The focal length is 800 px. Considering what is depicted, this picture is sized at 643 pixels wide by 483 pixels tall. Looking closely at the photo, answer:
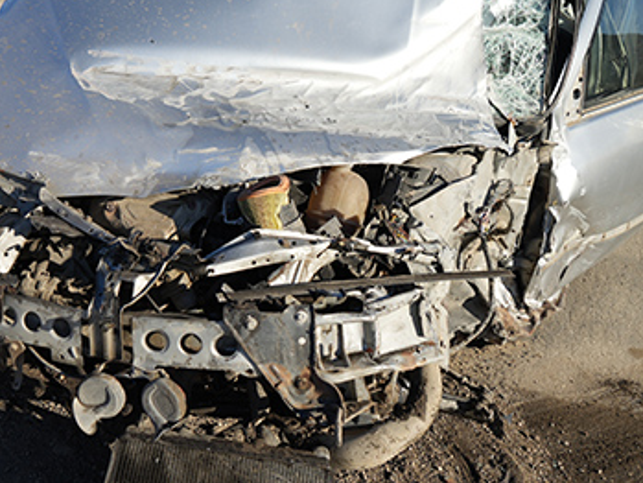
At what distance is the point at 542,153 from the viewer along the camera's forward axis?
3283 millimetres

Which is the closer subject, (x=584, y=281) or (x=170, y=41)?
(x=170, y=41)

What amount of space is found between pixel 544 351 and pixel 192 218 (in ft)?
6.63

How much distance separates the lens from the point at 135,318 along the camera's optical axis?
2525 millimetres

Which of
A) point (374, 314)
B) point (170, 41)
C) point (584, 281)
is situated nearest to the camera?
point (374, 314)

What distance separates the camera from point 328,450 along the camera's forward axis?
2801 millimetres

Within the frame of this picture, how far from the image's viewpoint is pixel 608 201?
377 cm

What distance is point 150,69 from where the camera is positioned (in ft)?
10.0

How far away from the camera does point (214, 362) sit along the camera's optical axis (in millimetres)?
2559

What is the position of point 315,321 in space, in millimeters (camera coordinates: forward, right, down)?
(2539, -20, 248)

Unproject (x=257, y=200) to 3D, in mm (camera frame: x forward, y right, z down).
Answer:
(2676, -217, -140)

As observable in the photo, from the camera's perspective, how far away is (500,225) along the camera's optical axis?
10.9ft

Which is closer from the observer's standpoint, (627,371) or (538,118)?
(538,118)

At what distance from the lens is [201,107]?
295cm

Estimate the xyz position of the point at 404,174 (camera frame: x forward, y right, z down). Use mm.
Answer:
(2995, 305, -252)

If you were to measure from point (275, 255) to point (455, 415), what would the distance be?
1.24 metres

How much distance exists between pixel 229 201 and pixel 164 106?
44 centimetres

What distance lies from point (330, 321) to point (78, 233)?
890mm

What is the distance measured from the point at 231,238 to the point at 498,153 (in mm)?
1094

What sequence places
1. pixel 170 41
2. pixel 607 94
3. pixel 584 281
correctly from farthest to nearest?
pixel 584 281 → pixel 607 94 → pixel 170 41

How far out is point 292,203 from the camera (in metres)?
2.84

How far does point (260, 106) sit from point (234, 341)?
0.94 meters

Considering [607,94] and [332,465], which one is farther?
[607,94]
